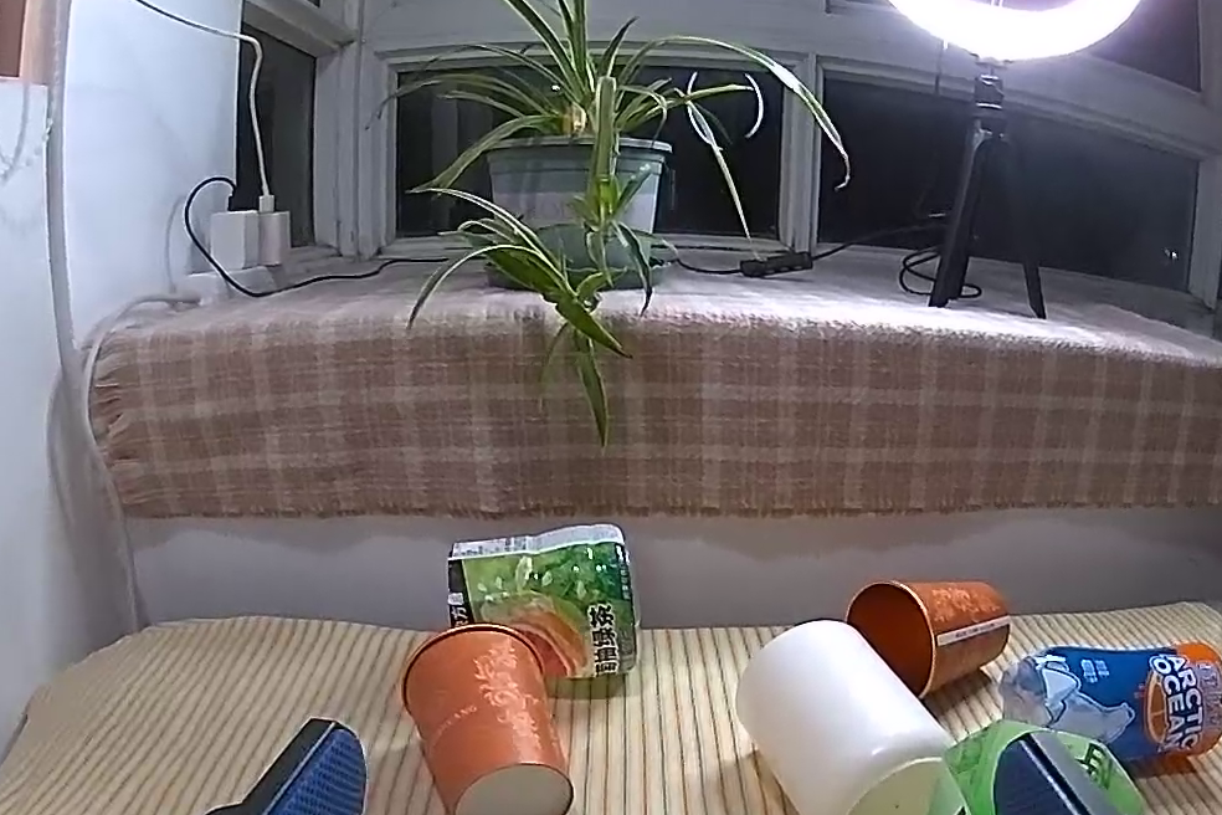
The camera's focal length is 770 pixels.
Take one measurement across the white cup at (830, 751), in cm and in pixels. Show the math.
Physical size: about 6.9 cm
Edge pixels: (783, 791), (906, 687)
Size in the image = sqrt((906 - 783)^2 + (791 - 687)^2) = 161 px
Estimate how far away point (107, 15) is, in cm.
36.1
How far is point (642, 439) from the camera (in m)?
0.482
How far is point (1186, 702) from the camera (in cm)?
32.6
